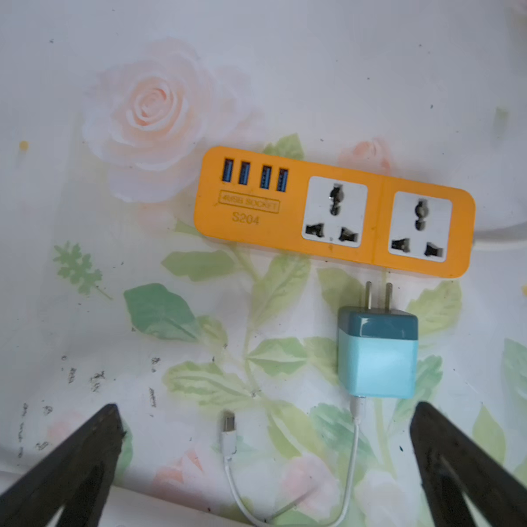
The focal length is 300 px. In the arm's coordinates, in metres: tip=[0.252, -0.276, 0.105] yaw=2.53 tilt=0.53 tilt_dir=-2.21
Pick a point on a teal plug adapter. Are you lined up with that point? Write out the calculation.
Teal plug adapter: pixel (377, 333)
Going straight down, the gripper lands at: (268, 348)
Gap right in the image ≈ 0.062 m
Gap up in the image ≈ 0.013 m
Image right, in the arm's axes = (cos(yaw), sin(yaw)) = (cos(2.53), sin(2.53)) = (-0.819, 0.574)
Image up, in the arm's axes = (-sin(yaw), cos(yaw)) = (-0.574, -0.819)
Move = gap right · image right + gap up · image up = 0.062 · (-0.819, 0.574) + 0.013 · (-0.574, -0.819) = (-0.058, 0.025) m
New position = tip + move = (0.252, -0.276) + (-0.058, 0.025) = (0.194, -0.251) m
Length of the move = √((-0.058)² + 0.025²) = 0.063 m
Lined up (within 0.02 m)? 0.063 ≥ 0.02, so no
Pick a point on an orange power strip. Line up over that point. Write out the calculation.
Orange power strip: pixel (274, 202)
Going straight down, the gripper lands at: (268, 348)
Gap right in the image ≈ 0.004 m
Gap up in the image ≈ 0.083 m
Image right, in the arm's axes = (cos(yaw), sin(yaw)) = (cos(2.53), sin(2.53)) = (-0.819, 0.574)
Image up, in the arm's axes = (-sin(yaw), cos(yaw)) = (-0.574, -0.819)
Move = gap right · image right + gap up · image up = 0.004 · (-0.819, 0.574) + 0.083 · (-0.574, -0.819) = (-0.051, -0.066) m
New position = tip + move = (0.252, -0.276) + (-0.051, -0.066) = (0.201, -0.342) m
Length of the move = √((-0.051)² + (-0.066)²) = 0.083 m
Lined up before the move (within 0.02 m)? 0.083 ≥ 0.02, so no
